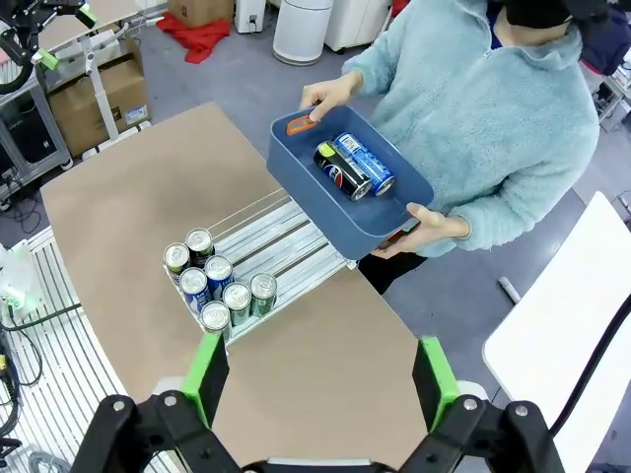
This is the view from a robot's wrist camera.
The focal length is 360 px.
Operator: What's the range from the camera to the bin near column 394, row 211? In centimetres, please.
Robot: ~64.8 centimetres
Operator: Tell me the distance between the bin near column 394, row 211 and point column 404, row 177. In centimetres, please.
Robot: ~6.5 centimetres
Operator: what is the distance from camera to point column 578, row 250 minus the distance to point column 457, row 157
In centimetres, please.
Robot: ~43.2 centimetres
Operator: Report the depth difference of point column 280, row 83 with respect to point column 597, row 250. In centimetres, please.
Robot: ~134.5 centimetres
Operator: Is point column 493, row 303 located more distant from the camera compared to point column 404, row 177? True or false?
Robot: true
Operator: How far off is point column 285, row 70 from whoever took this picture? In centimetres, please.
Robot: ~249.8 centimetres
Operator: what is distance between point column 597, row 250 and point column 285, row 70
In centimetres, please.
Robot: ~238.1 centimetres
